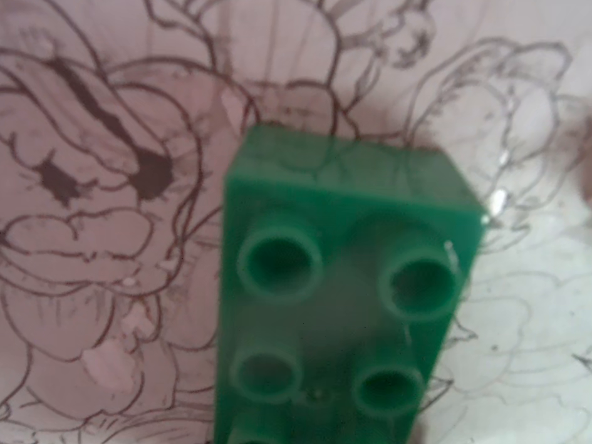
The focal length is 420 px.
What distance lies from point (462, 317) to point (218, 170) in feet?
0.167

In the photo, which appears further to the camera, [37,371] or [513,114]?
[37,371]

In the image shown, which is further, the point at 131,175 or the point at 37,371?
the point at 37,371

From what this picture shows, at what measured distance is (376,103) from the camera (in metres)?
0.062

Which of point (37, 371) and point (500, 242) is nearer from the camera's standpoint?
point (500, 242)

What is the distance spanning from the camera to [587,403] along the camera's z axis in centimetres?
8.6

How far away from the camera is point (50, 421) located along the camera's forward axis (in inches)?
3.85

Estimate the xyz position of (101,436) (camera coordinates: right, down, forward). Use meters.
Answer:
(-0.045, 0.047, 0.099)

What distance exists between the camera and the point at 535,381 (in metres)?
0.084

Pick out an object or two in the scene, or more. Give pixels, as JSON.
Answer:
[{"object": "dark green brick", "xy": [340, 335]}]

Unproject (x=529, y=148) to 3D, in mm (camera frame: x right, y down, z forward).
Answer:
(36, -11, 63)

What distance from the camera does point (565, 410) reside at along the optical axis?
0.284ft

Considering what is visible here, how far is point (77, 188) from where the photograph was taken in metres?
0.072

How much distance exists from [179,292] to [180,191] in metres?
0.019

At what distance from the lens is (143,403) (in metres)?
0.093

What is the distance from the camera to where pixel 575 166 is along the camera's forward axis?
0.209 feet

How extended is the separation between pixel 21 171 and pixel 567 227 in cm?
9.0
